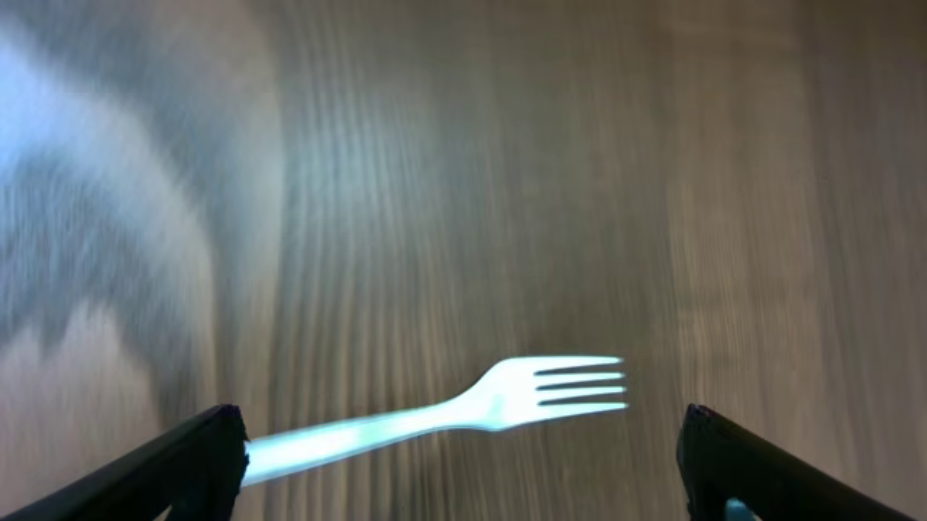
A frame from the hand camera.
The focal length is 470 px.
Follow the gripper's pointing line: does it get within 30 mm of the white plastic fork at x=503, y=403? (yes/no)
No.
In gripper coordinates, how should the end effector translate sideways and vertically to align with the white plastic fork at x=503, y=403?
Right: 0.017 m and down: 0.065 m.
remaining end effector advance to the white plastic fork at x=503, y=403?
0.078 m.
